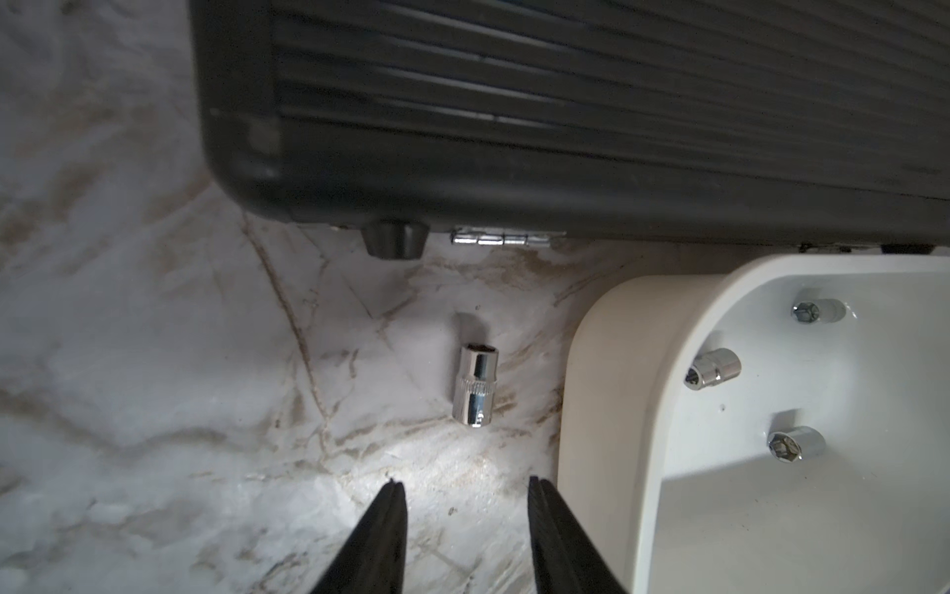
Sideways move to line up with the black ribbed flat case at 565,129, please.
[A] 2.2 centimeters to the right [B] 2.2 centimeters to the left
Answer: [A] 2.2 centimeters to the right
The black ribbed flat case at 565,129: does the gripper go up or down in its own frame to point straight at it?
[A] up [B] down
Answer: [A] up
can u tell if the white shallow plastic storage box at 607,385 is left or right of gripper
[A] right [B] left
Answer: [A] right
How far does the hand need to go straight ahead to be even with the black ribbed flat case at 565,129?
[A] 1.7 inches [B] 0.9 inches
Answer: [B] 0.9 inches
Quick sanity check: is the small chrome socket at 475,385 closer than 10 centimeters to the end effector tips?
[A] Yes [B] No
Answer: [A] Yes
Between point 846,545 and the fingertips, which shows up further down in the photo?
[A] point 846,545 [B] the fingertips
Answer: [A] point 846,545
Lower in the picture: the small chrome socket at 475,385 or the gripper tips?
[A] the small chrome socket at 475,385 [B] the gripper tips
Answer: [B] the gripper tips
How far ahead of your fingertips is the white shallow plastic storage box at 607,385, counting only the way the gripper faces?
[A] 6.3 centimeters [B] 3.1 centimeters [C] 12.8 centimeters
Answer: [B] 3.1 centimeters
